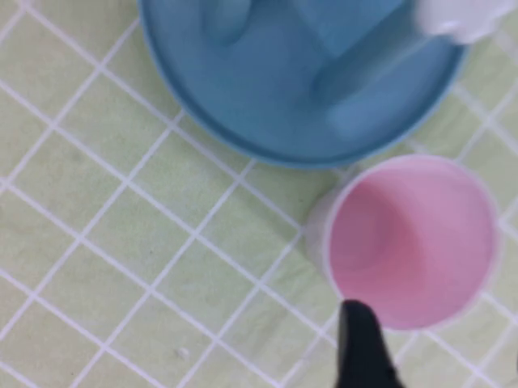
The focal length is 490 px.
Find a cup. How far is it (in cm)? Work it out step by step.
Location: (413, 242)
Opposite edges: (337, 292), (487, 191)
Size in the image = sqrt((487 - 337)**2 + (292 - 191)**2) = 181 px
Real size ~ 9.2 cm
Depth = focal length * real size / size in the image = 490 * 9.2 / 181 = 24.9 cm
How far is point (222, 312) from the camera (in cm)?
28.6
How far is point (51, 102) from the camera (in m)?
0.265
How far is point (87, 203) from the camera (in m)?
0.271
